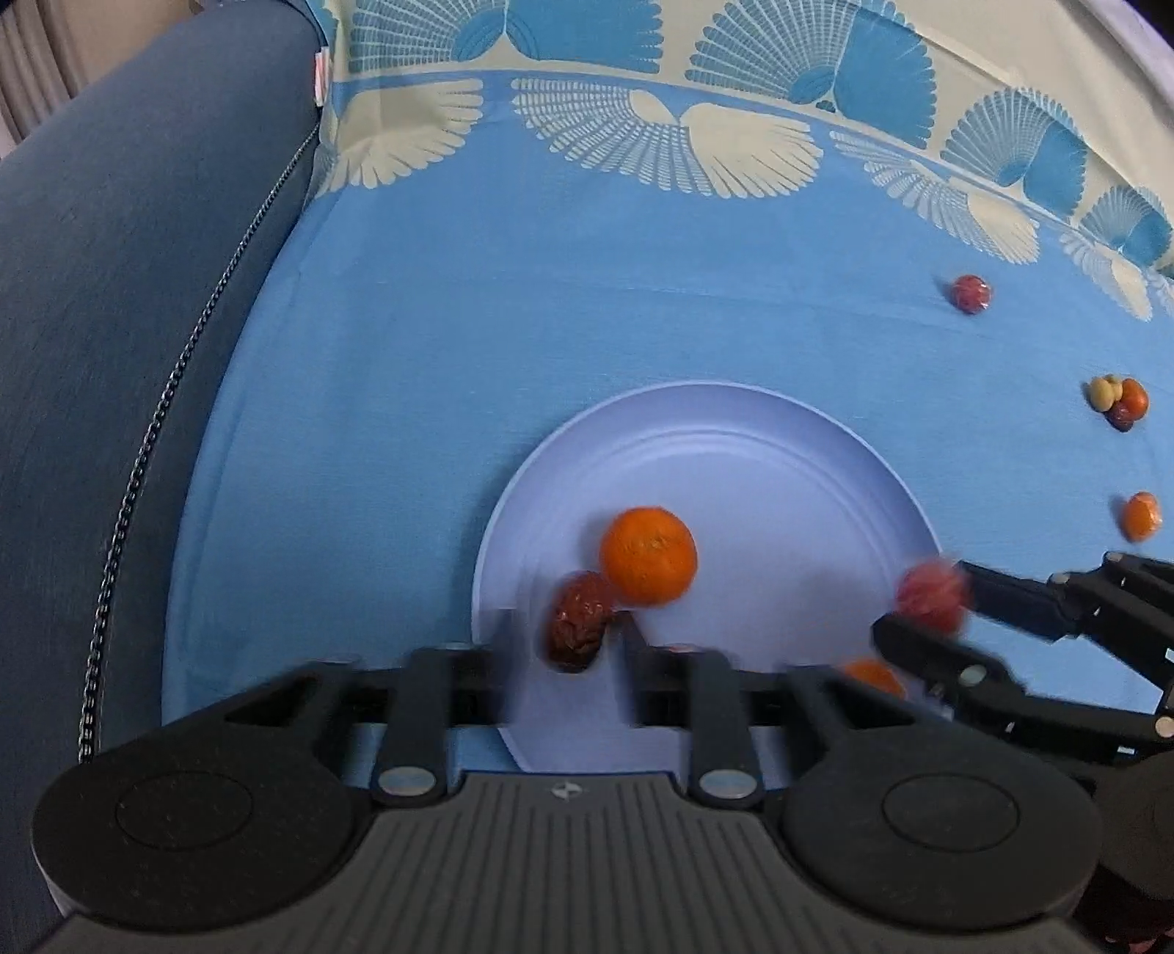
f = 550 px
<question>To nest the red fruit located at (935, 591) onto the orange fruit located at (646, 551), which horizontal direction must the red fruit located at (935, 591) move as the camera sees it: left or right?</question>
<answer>left</answer>
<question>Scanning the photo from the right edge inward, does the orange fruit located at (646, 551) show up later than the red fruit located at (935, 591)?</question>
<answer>yes</answer>
